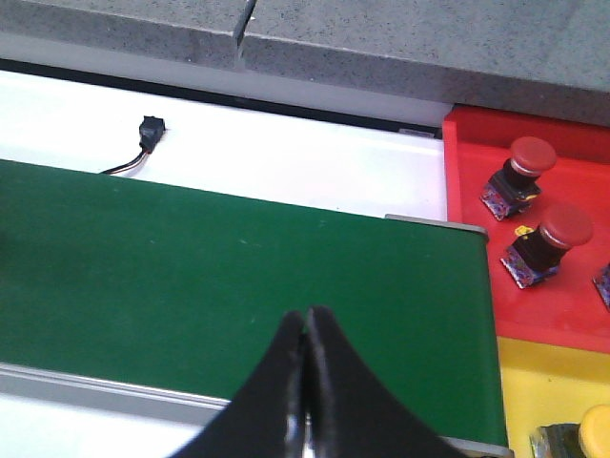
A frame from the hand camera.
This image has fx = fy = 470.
vertical error from the gripper's centerline to the yellow button located at [594, 431], wrist view (centimetres; use signs: + is down) ... 13.4
gripper approach offset of the yellow tray located at [551, 384] (centimetres) ... 19.3
the yellow tray located at [551, 384] up/down offset (gripper frame) (centimetres; count down as positive) ... 17.0
fingers to the red tray located at [564, 312] forward along the gripper's pointing direction (centimetres) ... 24.3
the red cap located at [566, 226] distance from fingertips (centimetres) ... 30.4
left/right shift for the red tray located at [564, 312] (centimetres; count right as positive) ... 21.2
